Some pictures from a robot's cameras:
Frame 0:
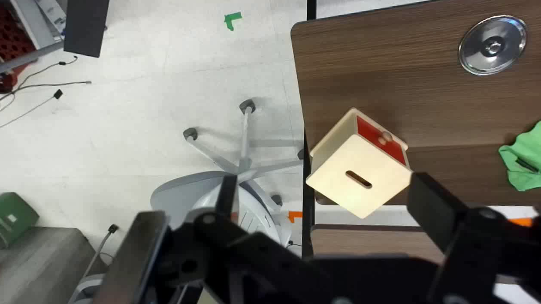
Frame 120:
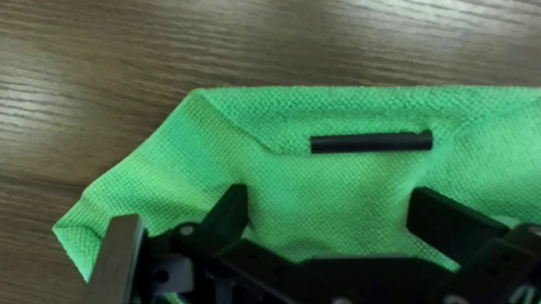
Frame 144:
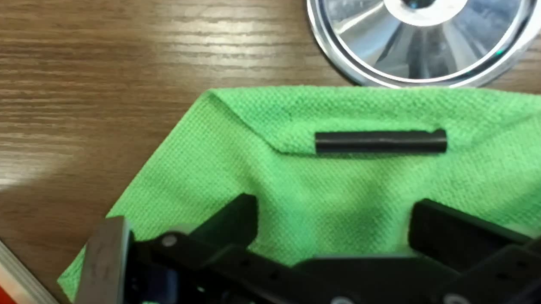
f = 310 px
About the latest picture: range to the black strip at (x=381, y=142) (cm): 14
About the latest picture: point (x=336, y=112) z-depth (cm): 15
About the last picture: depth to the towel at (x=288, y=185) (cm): 15
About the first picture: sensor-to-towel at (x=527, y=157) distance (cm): 63
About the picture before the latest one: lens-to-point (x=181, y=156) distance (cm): 15
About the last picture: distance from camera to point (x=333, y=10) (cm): 15
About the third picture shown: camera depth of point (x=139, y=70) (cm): 17
